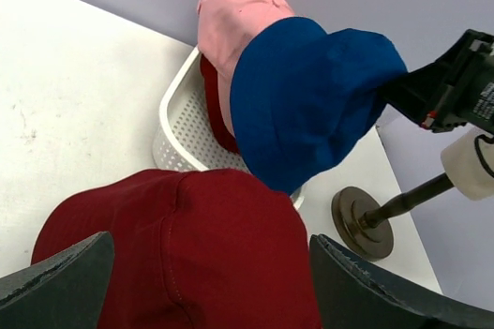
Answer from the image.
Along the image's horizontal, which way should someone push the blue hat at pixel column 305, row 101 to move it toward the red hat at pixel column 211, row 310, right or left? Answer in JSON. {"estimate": "left"}
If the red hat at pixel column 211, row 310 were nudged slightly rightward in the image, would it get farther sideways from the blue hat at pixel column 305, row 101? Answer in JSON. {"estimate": "no"}
